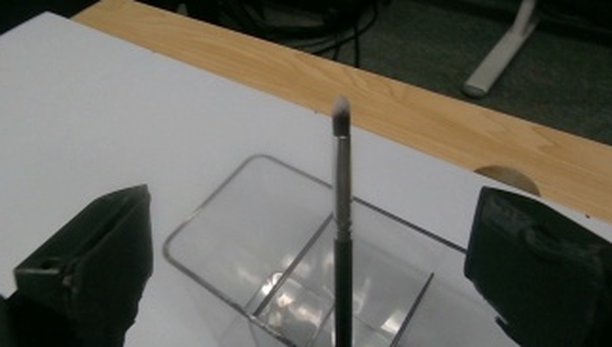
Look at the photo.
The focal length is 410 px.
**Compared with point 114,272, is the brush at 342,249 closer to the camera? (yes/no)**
No.

